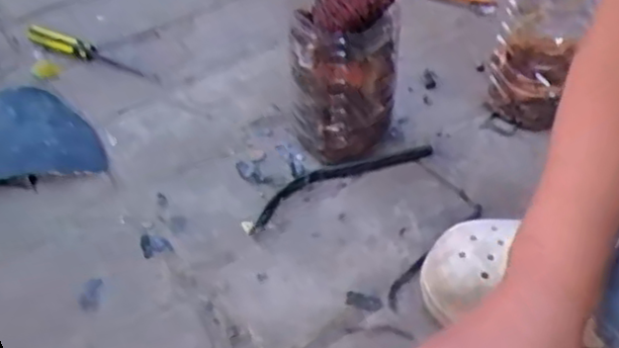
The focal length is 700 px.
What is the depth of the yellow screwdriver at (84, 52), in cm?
82.3
